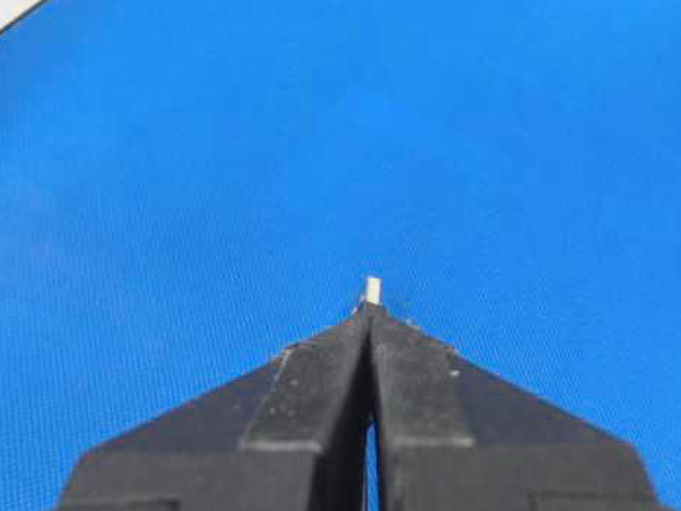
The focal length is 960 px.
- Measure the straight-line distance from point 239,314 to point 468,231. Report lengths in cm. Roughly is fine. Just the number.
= 8
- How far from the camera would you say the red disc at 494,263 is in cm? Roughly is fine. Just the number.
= not found
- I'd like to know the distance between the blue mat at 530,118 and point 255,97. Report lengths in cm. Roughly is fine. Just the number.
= 10
